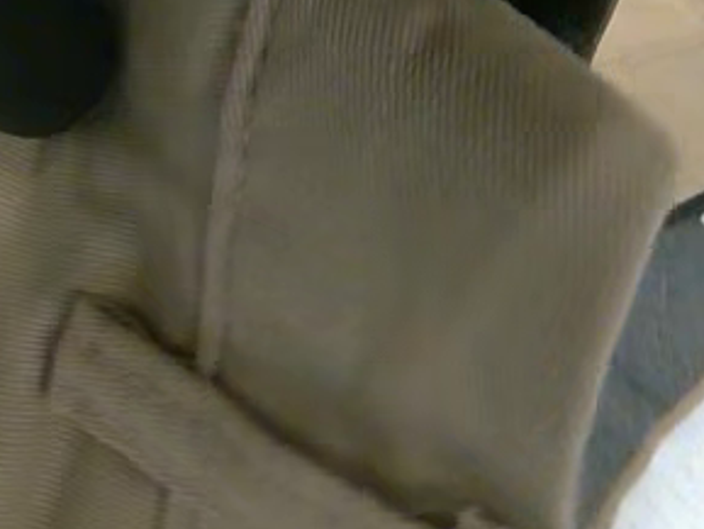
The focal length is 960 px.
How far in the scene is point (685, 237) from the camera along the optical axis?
24.2 centimetres

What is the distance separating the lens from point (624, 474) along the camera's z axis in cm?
19.6

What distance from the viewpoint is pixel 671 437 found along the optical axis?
0.209 meters

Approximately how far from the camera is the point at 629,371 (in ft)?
0.691
